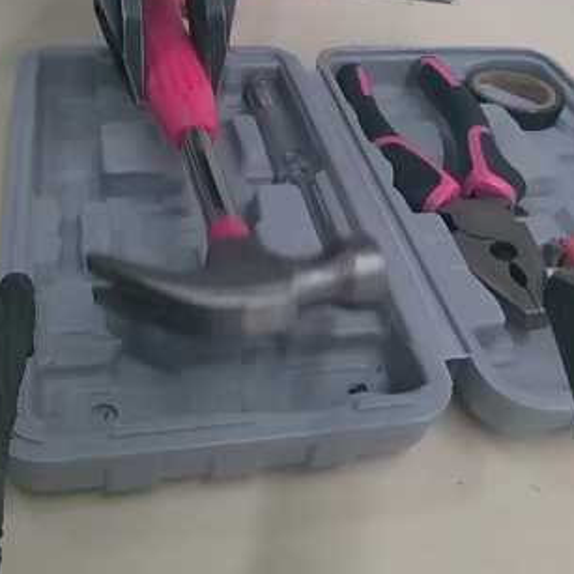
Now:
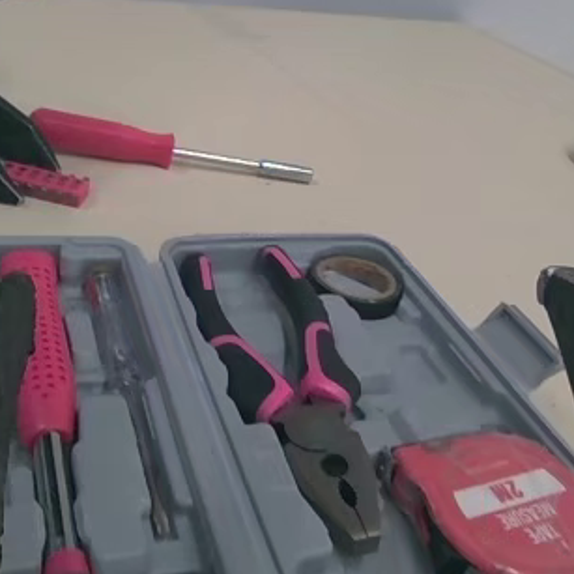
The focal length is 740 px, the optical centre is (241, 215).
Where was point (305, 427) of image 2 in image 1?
[472, 217]
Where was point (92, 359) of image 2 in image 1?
[260, 156]
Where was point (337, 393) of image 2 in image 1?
[503, 188]
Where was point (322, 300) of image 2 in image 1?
[482, 107]
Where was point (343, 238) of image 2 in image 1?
[499, 52]
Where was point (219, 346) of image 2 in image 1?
[383, 146]
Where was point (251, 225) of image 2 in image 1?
[398, 43]
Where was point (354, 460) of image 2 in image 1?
[523, 247]
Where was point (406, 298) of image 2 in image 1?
[567, 109]
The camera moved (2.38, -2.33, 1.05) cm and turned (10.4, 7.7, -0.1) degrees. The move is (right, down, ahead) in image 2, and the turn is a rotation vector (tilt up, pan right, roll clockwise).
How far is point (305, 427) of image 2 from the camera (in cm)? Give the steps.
In image 1: (472, 217)
Lens distortion: small
Without the rotation = (472, 217) rotated by (-10.4, -7.7, 0.1) degrees = (369, 351)
Disparity in y = 351 − 427 = -76 px
Pixels from centre = 351 − 215 = 136 px
Depth = (focal length × move down − pixels from centre × move ahead) ÷ disparity = (740 × (-2.33) − 136 × 1.05) ÷ (-76) = (-1724.2 − 142.8) ÷ (-76) = -1867 ÷ (-76) = 24.6 cm
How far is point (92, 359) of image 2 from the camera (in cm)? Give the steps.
In image 1: (260, 156)
Lens distortion: small
Without the rotation = (260, 156) rotated by (-10.4, -7.7, 0.1) degrees = (160, 291)
Disparity in x = 160 − 92 = 68 px
Pixels from centre = 160 − 241 = -81 px
Depth = (focal length × move right − pixels from centre × move ahead) ÷ disparity = (740 × 2.38 − (-81) × 1.05) ÷ 68 = (1761.2 − (-85.05)) ÷ 68 = 1846.25 ÷ 68 = 27.2 cm
